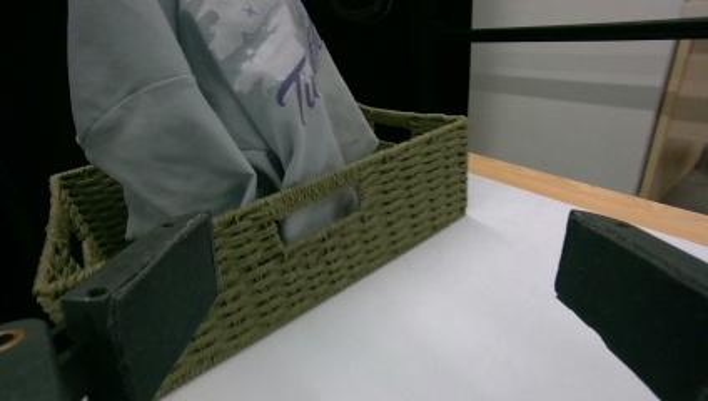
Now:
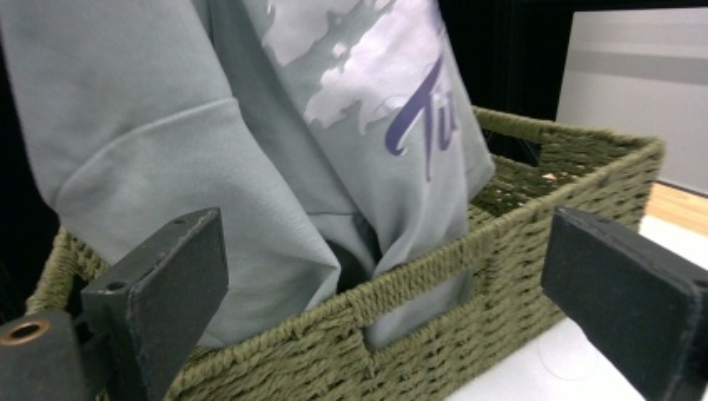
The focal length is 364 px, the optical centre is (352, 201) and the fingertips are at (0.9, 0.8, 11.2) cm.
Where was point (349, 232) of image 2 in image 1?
[265, 162]
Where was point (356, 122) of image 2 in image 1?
[261, 90]
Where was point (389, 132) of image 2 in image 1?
[278, 94]
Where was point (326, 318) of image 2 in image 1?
[253, 211]
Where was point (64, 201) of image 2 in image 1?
[91, 136]
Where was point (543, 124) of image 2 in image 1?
[409, 115]
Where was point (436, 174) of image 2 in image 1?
[309, 122]
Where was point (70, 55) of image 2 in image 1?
[106, 52]
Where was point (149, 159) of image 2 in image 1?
[146, 106]
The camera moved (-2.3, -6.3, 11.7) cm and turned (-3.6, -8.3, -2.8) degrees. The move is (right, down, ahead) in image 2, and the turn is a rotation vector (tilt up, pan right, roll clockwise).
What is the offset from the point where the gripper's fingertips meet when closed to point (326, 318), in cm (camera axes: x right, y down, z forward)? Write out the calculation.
In image 1: (253, 211)
Lens distortion: small
Corrected for the turn = (253, 211) rotated by (3.6, 8.3, 2.8) degrees = (308, 185)
Parallax in y = 185 - 318 = -133 px
Pixels from centre = 185 - 201 = -16 px
Depth = (focal length * move down - pixels from centre * move ahead) / parallax = (364 * (-6.3) - (-16) * 11.7) / (-133) = (-2293.2 - (-187.2)) / (-133) = -2106 / (-133) = 15.8 cm
Right of the camera = (x - centre x) * depth / focal length = (326 - 352) * 15.8 / 364 = -1.1 cm
Down from the camera = (y - centre y) * depth / focal length = (318 - 201) * 15.8 / 364 = 5.1 cm
Offset = (right, down, depth) - fingertips = (-1.1, 5.1, 15.8) - (0.9, 0.8, 11.2) = (-2.0, 4.3, 4.6) cm
If I closed now, would that point be between the fingertips? no
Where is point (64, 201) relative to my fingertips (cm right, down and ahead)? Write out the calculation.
In image 1: (91, 136)
Lens distortion: small
Corrected for the turn = (91, 136) rotated by (3.6, 8.3, 2.8) degrees = (165, 108)
Parallax in x = 165 - 64 = 101 px
Pixels from centre = 165 - 352 = -187 px
Depth = (focal length * move right - pixels from centre * move ahead) / parallax = (364 * (-2.3) - (-187) * 11.7) / 101 = (-837.2 - (-2187.9)) / 101 = 1350.7 / 101 = 13.4 cm
Right of the camera = (x - centre x) * depth / focal length = (64 - 352) * 13.4 / 364 = -10.6 cm
Down from the camera = (y - centre y) * depth / focal length = (201 - 201) * 13.4 / 364 = 0.0 cm
Offset = (right, down, depth) - fingertips = (-10.6, 0.0, 13.4) - (0.9, 0.8, 11.2) = (-11.5, -0.8, 2.2) cm
If I closed now, would that point be between the fingertips? no
